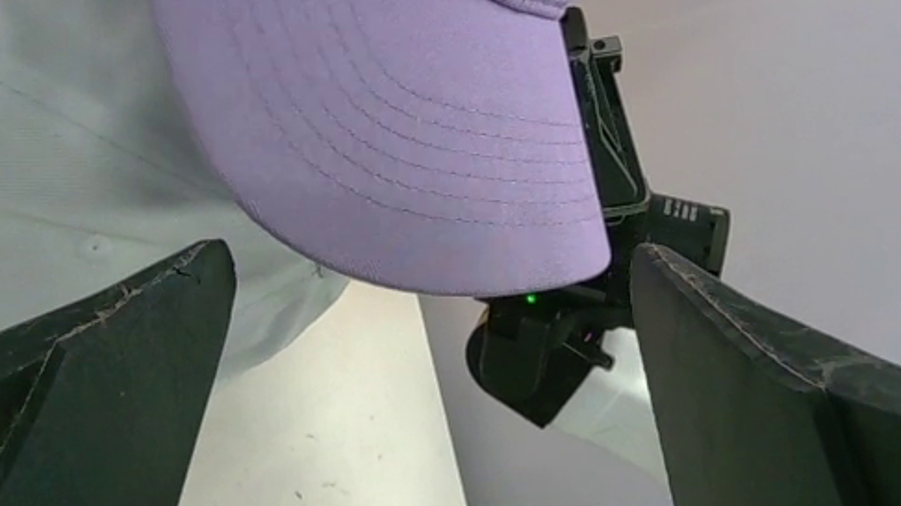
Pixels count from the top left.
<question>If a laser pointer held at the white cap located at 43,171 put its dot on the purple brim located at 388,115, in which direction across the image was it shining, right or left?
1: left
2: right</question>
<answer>2</answer>
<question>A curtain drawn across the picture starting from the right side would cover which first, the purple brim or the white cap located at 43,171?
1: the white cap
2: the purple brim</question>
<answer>2</answer>
